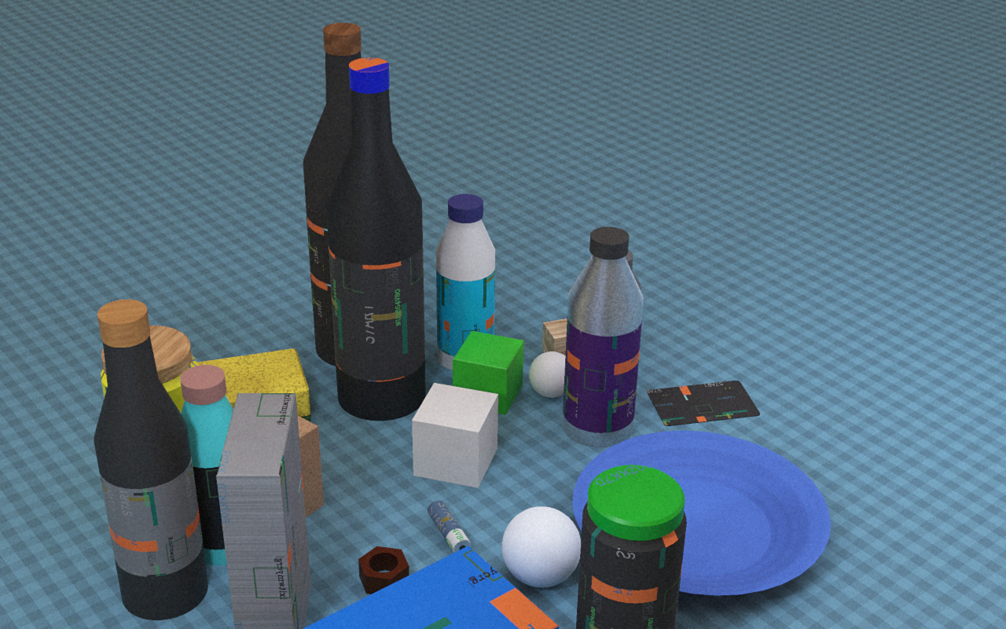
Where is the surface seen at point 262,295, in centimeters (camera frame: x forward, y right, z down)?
(131.0, -23.3, -1.9)

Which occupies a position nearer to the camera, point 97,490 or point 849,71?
point 97,490

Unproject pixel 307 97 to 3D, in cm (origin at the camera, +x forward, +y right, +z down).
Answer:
(174.0, -25.2, -27.9)

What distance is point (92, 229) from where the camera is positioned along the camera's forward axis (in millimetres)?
1422

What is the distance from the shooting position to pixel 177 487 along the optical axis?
886 mm

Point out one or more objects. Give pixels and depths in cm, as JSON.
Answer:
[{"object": "plate", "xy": [728, 509], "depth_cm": 103.7}, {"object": "jar", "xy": [631, 550], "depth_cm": 82.5}]

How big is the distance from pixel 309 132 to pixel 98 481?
688 mm

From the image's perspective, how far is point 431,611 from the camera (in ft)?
2.80

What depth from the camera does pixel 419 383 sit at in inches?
44.91

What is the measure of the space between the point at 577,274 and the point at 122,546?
1.942 ft

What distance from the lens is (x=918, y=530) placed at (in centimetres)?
102.5

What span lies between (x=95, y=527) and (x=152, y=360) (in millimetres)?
223

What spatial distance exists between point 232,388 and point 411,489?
0.18 meters

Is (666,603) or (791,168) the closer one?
(666,603)

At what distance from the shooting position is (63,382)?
1.18 metres

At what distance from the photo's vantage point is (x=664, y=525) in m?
0.82

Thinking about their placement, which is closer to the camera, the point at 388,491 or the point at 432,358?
the point at 388,491

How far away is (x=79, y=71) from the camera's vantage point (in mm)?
1805
